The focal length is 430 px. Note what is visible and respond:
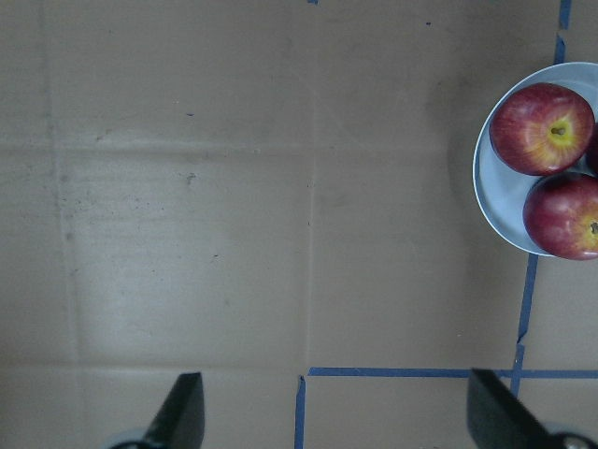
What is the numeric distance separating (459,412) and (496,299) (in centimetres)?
13.8

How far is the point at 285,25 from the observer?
15.78 inches

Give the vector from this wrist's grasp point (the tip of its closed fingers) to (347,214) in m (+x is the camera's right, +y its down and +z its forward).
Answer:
(0.035, -0.069, 0.278)

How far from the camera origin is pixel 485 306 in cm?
46.0

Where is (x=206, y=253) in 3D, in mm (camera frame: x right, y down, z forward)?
(-95, 29, 444)

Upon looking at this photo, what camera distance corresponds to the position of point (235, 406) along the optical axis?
480 mm

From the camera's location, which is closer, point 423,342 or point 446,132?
point 446,132

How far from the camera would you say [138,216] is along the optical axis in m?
0.435

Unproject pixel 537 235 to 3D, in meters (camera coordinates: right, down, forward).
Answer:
(0.220, 0.008, 0.401)

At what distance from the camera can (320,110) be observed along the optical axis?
1.368 feet

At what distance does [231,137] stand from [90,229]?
0.171 meters

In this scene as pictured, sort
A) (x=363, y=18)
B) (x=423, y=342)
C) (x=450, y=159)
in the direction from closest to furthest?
(x=363, y=18), (x=450, y=159), (x=423, y=342)

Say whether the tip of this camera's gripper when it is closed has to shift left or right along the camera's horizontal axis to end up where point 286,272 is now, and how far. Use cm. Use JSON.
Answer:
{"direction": "left", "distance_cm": 2.6}

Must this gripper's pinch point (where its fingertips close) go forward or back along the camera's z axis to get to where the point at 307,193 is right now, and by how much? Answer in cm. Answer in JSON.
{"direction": "forward", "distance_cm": 27.3}

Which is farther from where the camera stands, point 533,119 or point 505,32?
point 505,32

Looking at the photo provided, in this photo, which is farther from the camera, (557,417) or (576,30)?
(557,417)

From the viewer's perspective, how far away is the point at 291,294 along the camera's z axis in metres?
0.454

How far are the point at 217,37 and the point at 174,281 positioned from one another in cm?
24.2

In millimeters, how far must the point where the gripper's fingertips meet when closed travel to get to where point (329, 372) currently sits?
330

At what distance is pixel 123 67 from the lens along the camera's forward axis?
406 millimetres

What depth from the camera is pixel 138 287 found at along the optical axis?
45.0cm

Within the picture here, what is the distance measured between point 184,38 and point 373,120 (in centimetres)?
19.2

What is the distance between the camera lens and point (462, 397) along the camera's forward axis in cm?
48.3

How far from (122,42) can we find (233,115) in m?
0.120

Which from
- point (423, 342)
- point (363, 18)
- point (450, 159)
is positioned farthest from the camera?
point (423, 342)

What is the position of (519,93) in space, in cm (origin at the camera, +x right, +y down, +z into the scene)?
(18.6, -11.3, 36.7)

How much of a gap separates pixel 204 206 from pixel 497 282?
31.4 centimetres
